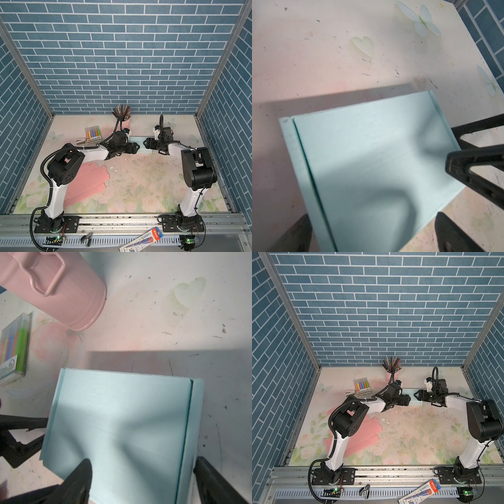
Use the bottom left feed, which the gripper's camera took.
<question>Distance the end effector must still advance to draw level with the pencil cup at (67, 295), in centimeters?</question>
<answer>15 centimeters</answer>
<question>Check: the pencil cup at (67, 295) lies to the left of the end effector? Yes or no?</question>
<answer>Yes</answer>
